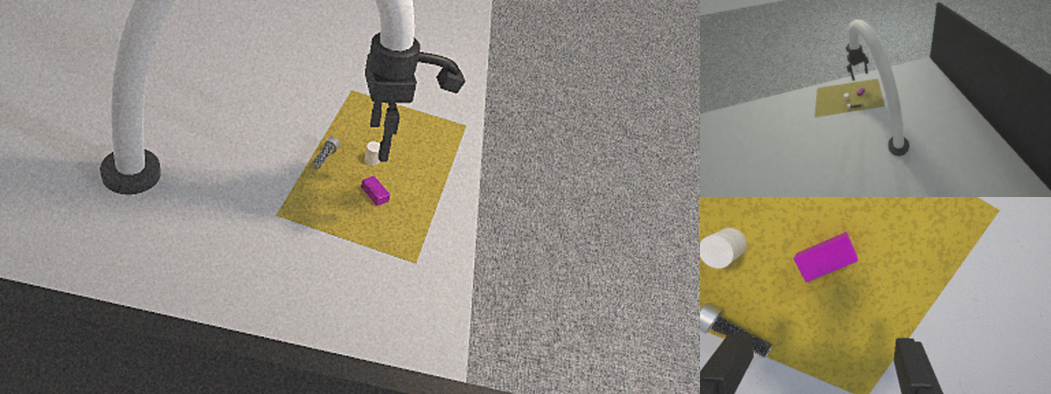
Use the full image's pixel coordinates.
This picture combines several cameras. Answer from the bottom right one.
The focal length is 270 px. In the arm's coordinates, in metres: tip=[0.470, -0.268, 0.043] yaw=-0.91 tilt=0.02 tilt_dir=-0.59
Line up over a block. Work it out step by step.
Block: at (826, 257)
Going straight down, the gripper lands at: (832, 266)
Gap right in the picture ≈ -0.005 m
Gap up in the picture ≈ 0.014 m
Picture right, in the arm's axes = (cos(yaw), sin(yaw)) = (cos(-0.91), sin(-0.91)) = (0.614, -0.790)
Picture up, in the arm's axes = (-sin(yaw), cos(yaw)) = (0.790, 0.614)
Move = gap right × picture right + gap up × picture up = -0.005 × (0.614, -0.790) + 0.014 × (0.790, 0.614) = (0.008, 0.013) m
Goal = tip + move = (0.470, -0.268) + (0.008, 0.013) = (0.478, -0.255) m
Length of the move = √(0.008² + 0.013²) = 0.015 m
Lined up before moving (within 0.02 m)? 0.015 < 0.02, so yes
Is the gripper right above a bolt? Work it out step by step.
Bolt: at (717, 323)
Going straight down, the gripper lands at: (832, 266)
Gap right in the picture ≈ -0.102 m
Gap up in the picture ≈ -0.050 m
Picture right, in the arm's axes = (cos(yaw), sin(yaw)) = (cos(-0.91), sin(-0.91)) = (0.614, -0.790)
Picture up, in the arm's axes = (-sin(yaw), cos(yaw)) = (0.790, 0.614)
Move = gap right × picture right + gap up × picture up = -0.102 × (0.614, -0.790) + (-0.050) × (0.790, 0.614) = (-0.102, 0.050) m
Goal = tip + move = (0.470, -0.268) + (-0.102, 0.050) = (0.368, -0.218) m
Length of the move = √((-0.102)² + 0.050²) = 0.114 m
Lined up (within 0.02 m)? 0.114 ≥ 0.02, so no
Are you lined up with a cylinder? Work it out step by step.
Cylinder: at (722, 247)
Going straight down, the gripper lands at: (832, 266)
Gap right in the picture ≈ -0.082 m
Gap up in the picture ≈ 0.025 m
Picture right, in the arm's axes = (cos(yaw), sin(yaw)) = (cos(-0.91), sin(-0.91)) = (0.614, -0.790)
Picture up, in the arm's axes = (-sin(yaw), cos(yaw)) = (0.790, 0.614)
Move = gap right × picture right + gap up × picture up = -0.082 × (0.614, -0.790) + 0.025 × (0.790, 0.614) = (-0.031, 0.080) m
Goal = tip + move = (0.470, -0.268) + (-0.031, 0.080) = (0.439, -0.188) m
Length of the move = √((-0.031)² + 0.080²) = 0.086 m
Lined up (within 0.02 m)? 0.086 ≥ 0.02, so no
